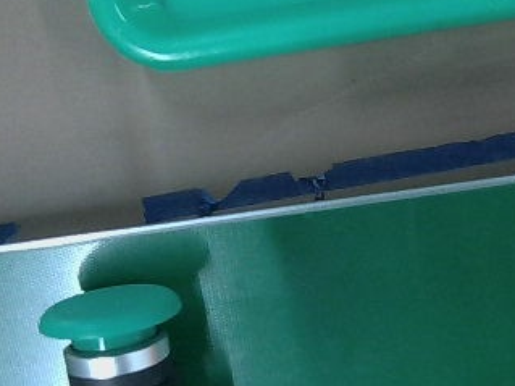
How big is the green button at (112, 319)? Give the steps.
Physical size ≈ 3.9 cm
Edges: (41, 332), (179, 307)
Size in the image = sqrt((179 - 41)^2 + (332 - 307)^2) = 140 px
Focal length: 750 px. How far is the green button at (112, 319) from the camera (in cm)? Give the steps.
Depth = focal length * physical size / size in the image = 750 * 3.9 / 140 = 20.9 cm
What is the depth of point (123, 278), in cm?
22.8
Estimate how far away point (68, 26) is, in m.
0.284
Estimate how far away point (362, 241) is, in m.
0.222
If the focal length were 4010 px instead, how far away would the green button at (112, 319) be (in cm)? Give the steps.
Depth = focal length * physical size / size in the image = 4010 * 3.9 / 140 = 111.7 cm
